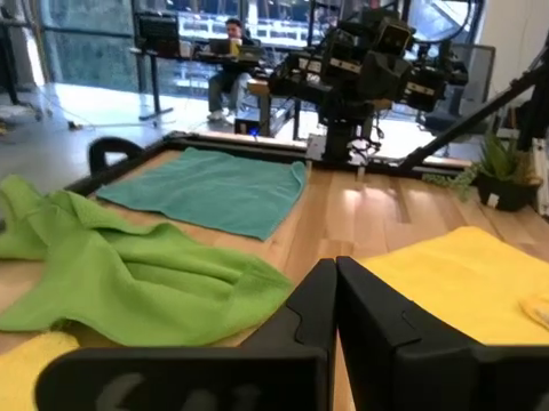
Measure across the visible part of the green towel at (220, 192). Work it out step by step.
Actual span: about 28.9 cm
Edges: (122, 180), (294, 202)
Span in pixels = sqrt((294 - 122)^2 + (202 - 180)^2) = 173 px
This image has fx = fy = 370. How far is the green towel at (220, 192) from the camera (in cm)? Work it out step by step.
Depth = focal length * actual span / span in pixels = 370 * 28.9 / 173 = 61.8 cm
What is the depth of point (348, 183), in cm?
69.3
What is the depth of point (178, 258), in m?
0.386
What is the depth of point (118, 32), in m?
4.189
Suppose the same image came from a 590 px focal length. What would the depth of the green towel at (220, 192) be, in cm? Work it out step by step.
Depth = focal length * actual span / span in pixels = 590 * 28.9 / 173 = 98.6 cm
